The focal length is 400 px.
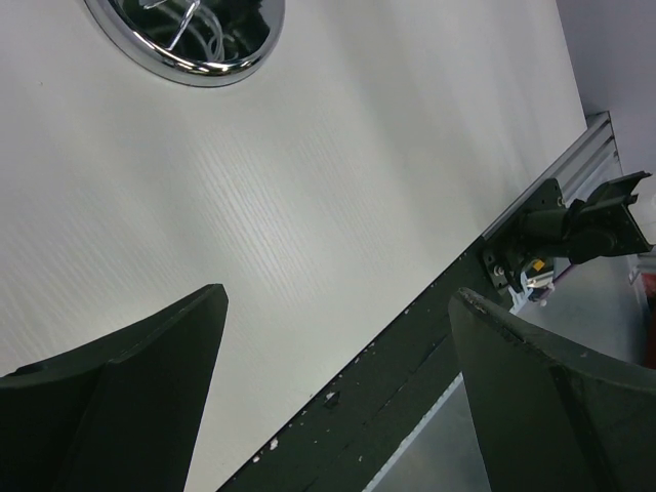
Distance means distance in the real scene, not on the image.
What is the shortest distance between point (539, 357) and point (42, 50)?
1.036 feet

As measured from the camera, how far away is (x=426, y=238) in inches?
17.42

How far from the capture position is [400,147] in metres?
0.417

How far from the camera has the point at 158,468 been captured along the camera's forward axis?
0.316 ft

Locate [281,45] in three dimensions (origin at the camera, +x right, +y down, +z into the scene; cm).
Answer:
(-4.4, -17.1, 33.9)

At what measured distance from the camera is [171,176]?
0.294 meters

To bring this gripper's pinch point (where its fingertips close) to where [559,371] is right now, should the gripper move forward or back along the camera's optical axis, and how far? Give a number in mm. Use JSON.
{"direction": "back", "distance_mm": 73}

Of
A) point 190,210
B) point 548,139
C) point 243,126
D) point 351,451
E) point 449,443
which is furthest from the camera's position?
point 548,139

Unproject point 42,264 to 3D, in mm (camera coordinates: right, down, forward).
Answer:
(-185, 12, 252)

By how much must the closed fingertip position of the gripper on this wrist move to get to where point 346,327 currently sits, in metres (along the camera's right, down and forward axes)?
(0.012, 0.059, 0.237)

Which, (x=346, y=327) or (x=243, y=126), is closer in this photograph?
(x=243, y=126)

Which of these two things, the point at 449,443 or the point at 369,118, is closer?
the point at 369,118

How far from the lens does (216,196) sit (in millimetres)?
313

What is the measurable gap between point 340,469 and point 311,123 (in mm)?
326

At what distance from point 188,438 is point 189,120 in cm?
24.6

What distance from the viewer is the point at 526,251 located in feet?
1.699

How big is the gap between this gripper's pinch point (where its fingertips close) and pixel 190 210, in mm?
193

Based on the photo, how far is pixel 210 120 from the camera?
30.8 centimetres

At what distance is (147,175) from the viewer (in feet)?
0.933

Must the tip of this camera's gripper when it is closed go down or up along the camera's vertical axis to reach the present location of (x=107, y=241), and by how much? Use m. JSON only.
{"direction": "up", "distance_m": 0.023}

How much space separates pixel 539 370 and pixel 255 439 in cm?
30.9

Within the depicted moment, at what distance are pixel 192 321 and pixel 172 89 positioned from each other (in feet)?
0.769

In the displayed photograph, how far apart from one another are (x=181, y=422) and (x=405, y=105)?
0.385m

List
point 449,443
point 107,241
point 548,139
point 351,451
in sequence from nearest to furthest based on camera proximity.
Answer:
point 107,241
point 351,451
point 449,443
point 548,139

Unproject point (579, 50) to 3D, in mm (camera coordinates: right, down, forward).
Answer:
(399, -318, 642)

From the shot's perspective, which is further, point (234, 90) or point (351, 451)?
point (351, 451)

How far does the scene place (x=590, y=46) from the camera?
631 millimetres
